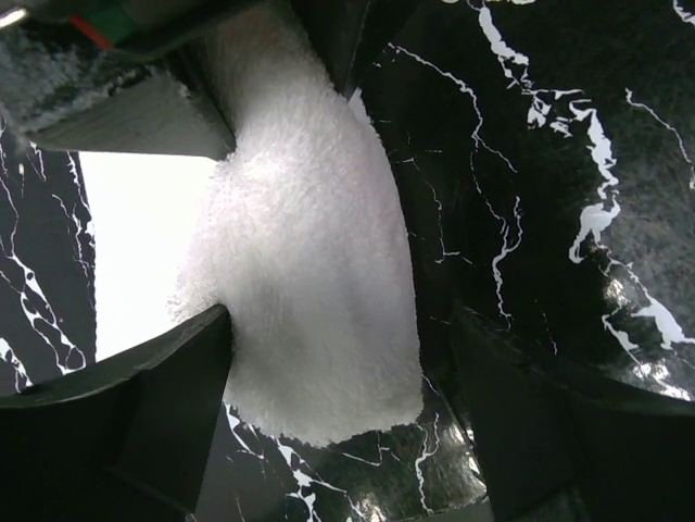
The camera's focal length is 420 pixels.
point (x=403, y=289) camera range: 12.3 centimeters
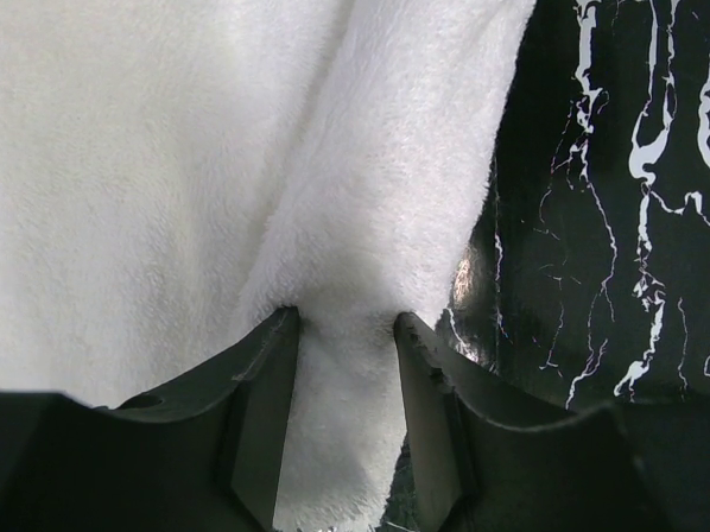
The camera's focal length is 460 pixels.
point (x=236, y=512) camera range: 7.6 centimeters
